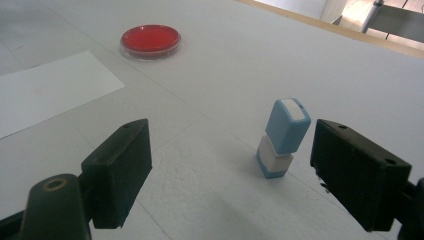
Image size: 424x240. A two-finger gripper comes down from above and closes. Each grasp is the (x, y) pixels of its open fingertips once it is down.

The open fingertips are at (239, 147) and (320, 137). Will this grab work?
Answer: Yes

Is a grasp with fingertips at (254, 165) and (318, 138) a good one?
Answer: Yes

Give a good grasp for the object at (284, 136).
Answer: [[241, 149], [317, 135]]

